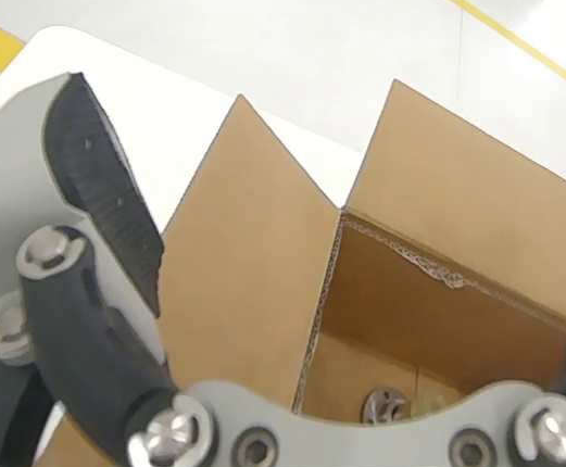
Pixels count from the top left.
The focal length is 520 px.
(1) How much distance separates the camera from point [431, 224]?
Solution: 39.5cm
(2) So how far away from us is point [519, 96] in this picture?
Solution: 208.0cm
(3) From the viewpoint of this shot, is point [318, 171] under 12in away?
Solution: No
